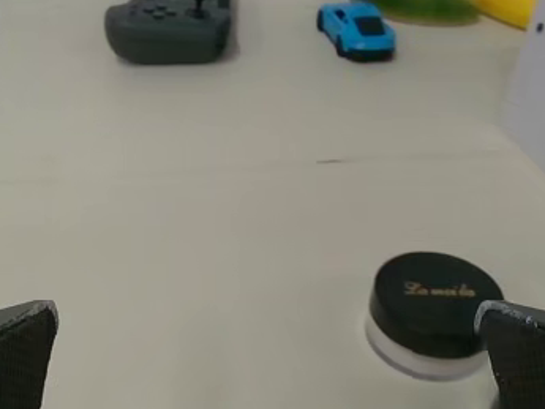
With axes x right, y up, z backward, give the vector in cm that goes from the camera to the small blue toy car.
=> 11.7, 19.2, -49.0
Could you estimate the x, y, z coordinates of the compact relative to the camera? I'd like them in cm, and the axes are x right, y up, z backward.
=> 8.7, -1.2, -24.9
